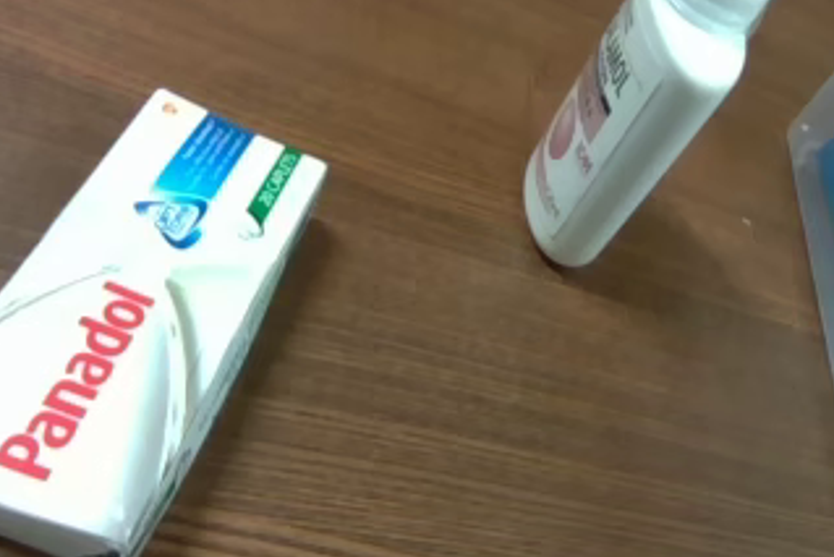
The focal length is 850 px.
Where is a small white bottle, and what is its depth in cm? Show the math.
Position in the image: (660, 74)
Endpoints: (617, 17), (731, 87)
Size in the image = √((731 - 617)² + (87 - 17)²) = 134 px
Actual size ≈ 3.9 cm
Depth = focal length × actual size / size in the image = 850 × 3.9 / 134 = 24.7 cm
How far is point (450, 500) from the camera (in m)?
0.23
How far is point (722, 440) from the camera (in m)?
0.29
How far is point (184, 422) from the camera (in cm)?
19.1
